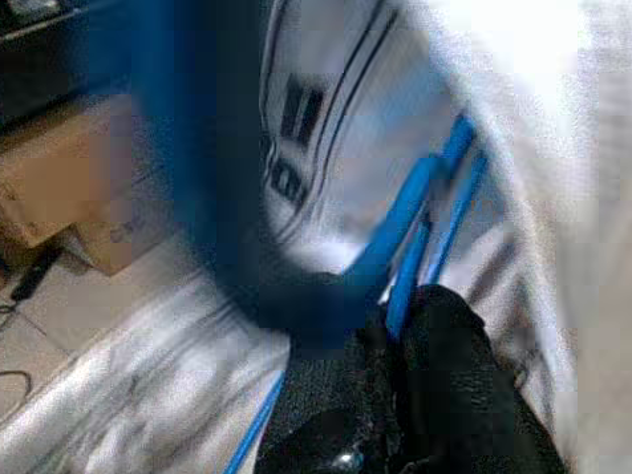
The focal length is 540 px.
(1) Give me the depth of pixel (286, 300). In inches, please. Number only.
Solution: 3.2
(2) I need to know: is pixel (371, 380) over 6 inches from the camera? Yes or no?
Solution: no
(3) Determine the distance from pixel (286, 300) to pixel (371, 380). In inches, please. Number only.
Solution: 0.8
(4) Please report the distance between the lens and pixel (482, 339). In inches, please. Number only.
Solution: 3.0
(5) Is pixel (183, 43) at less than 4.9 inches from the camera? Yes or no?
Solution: yes
